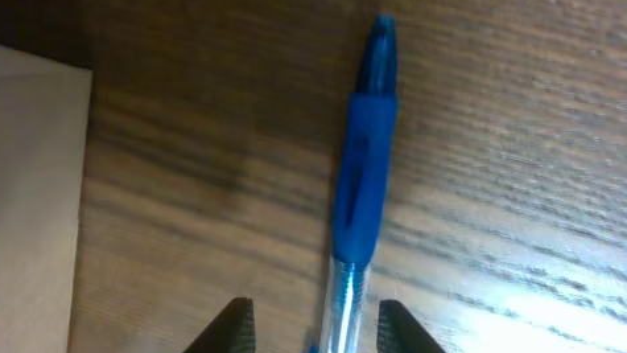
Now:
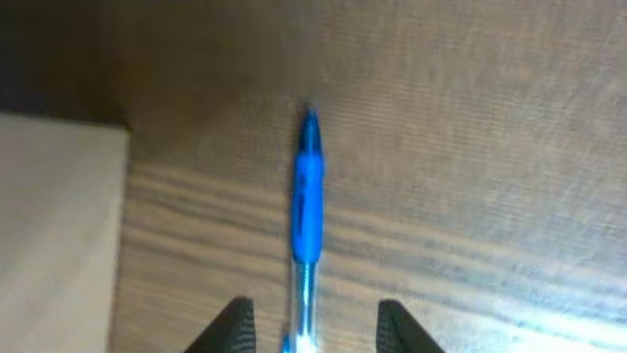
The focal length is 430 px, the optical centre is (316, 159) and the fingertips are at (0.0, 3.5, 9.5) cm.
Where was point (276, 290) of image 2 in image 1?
[301, 287]
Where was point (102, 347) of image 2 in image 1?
[63, 334]
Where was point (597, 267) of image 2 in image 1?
out of view
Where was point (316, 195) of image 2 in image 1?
[380, 164]
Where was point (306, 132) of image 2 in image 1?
[374, 56]
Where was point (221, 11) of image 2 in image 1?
out of view
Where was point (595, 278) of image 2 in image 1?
out of view
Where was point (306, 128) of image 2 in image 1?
[374, 49]
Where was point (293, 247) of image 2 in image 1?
[335, 240]
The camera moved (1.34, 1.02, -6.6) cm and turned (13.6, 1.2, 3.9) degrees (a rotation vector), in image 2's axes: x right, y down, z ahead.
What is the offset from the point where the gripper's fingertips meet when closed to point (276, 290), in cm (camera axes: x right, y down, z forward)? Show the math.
In image 1: (301, 287)
Lens distortion: small
Without the rotation = (301, 287) rotated by (-13.6, -1.2, -3.9) degrees = (303, 410)
Shift in y = 410 − 290 = 120 px
Pixels from centre = 410 − 159 = 251 px
Depth = (focal length × move down − pixels from centre × move ahead) / shift = (430 × 1.02 − 251 × (-6.6)) / 120 = (438.6 − (-1656.6)) / 120 = 2095.2 / 120 = 17.5 cm
Right of the camera = (x − centre x) × depth / focal length = (276 − 316) × 17.5 / 430 = -1.6 cm
Down from the camera = (y − centre y) × depth / focal length = (290 − 159) × 17.5 / 430 = 5.3 cm
Offset = (right, down, depth) − fingertips = (-1.6, 5.3, 17.5) − (0.0, 3.5, 9.5) = (-1.6, 1.8, 8.0) cm
Is that point where the fingertips would close? no
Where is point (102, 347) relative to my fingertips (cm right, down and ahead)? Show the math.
In image 1: (63, 334)
Lens distortion: small
Without the rotation = (63, 334) rotated by (-13.6, -1.2, -3.9) degrees = (30, 493)
Shift in y = 493 − 347 = 146 px
Pixels from centre = 493 − 159 = 334 px
Depth = (focal length × move down − pixels from centre × move ahead) / shift = (430 × 1.02 − 334 × (-6.6)) / 146 = (438.6 − (-2204.4)) / 146 = 2643 / 146 = 18.1 cm
Right of the camera = (x − centre x) × depth / focal length = (102 − 316) × 18.1 / 430 = -9.0 cm
Down from the camera = (y − centre y) × depth / focal length = (347 − 159) × 18.1 / 430 = 7.9 cm
Offset = (right, down, depth) − fingertips = (-9.0, 7.9, 18.1) − (0.0, 3.5, 9.5) = (-9.0, 4.4, 8.6) cm
Is that point where the fingertips would close? no
